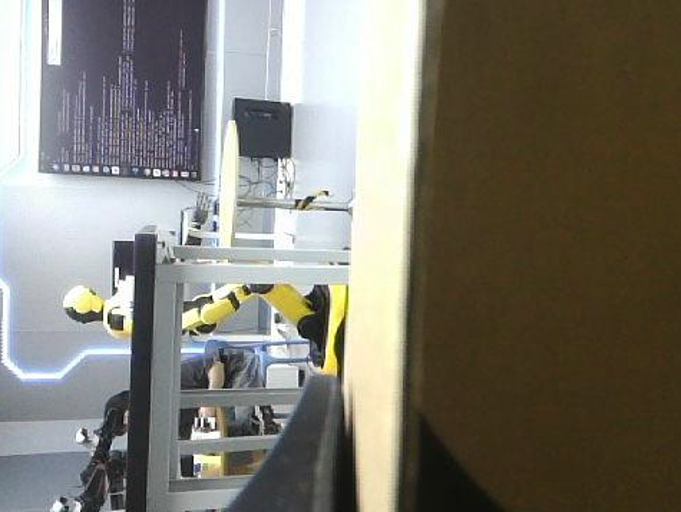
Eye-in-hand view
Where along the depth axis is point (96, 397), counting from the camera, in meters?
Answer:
4.58 m
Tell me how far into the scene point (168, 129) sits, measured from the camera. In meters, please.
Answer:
4.36 m
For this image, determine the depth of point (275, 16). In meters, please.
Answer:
4.38 m
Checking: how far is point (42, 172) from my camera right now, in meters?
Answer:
4.31 m
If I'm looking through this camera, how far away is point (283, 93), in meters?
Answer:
4.45 m
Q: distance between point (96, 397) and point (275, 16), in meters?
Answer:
2.66 m
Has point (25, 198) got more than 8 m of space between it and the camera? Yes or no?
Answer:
no
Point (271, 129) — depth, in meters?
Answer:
4.27 m
